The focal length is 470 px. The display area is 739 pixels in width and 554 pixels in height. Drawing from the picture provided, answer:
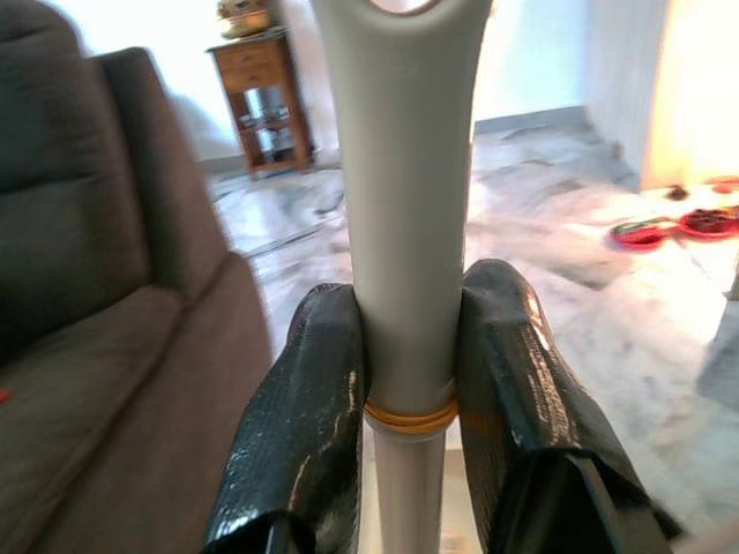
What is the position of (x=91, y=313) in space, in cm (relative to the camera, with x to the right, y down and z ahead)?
(-44.9, 5.9, 74.7)

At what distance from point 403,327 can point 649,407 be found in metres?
1.02

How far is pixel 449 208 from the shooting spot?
7.4cm

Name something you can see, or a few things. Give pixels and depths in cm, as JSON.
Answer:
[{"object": "dustpan handle", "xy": [403, 207], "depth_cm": 7.2}]

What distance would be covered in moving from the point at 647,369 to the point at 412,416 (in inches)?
42.78

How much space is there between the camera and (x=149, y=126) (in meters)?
0.76

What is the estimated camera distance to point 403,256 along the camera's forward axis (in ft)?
0.25

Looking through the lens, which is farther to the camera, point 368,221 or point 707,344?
point 707,344

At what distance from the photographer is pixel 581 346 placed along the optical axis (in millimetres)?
1092

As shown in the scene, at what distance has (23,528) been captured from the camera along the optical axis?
41.6 centimetres

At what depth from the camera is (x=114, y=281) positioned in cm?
74.9

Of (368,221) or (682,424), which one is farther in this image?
(682,424)

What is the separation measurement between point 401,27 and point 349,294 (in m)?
0.05

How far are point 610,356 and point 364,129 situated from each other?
1.14 meters

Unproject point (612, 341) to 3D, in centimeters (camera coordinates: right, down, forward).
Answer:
(55.9, 15.1, 109.1)

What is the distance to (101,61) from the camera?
0.74 metres

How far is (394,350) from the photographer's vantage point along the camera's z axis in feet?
0.29
